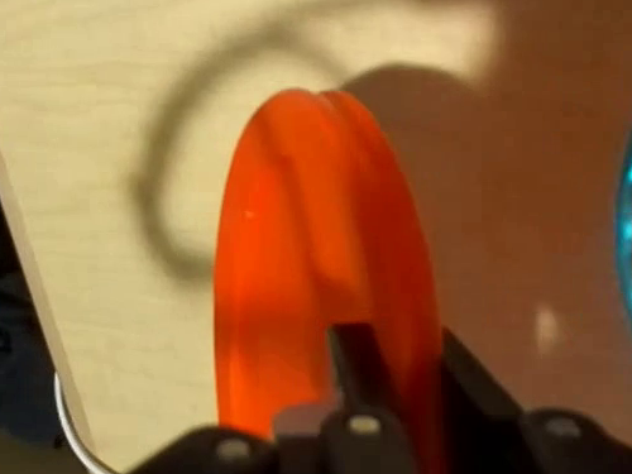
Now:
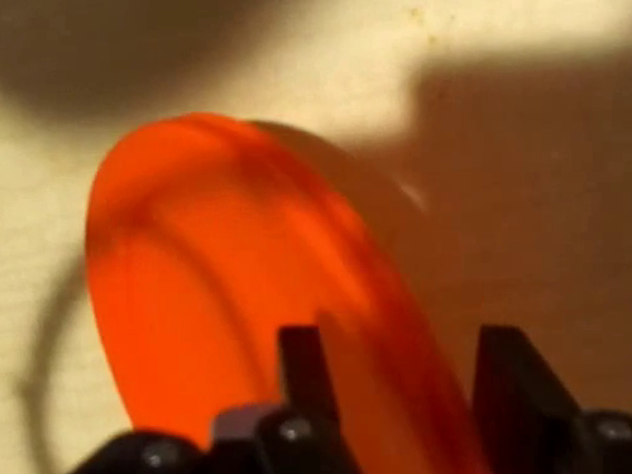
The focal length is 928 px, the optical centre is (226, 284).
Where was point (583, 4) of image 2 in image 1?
out of view
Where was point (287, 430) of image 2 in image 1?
on the gripper
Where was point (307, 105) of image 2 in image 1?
out of view
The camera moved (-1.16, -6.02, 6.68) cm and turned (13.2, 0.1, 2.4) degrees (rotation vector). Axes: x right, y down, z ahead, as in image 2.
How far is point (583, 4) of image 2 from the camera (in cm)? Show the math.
Same point in image 1: out of view, so can't triangulate
Depth by eye ≈ 19.2 cm
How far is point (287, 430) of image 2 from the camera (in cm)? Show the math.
Same point in image 1: it moves with the camera, so can't triangulate
Depth by eye ≈ 12.6 cm
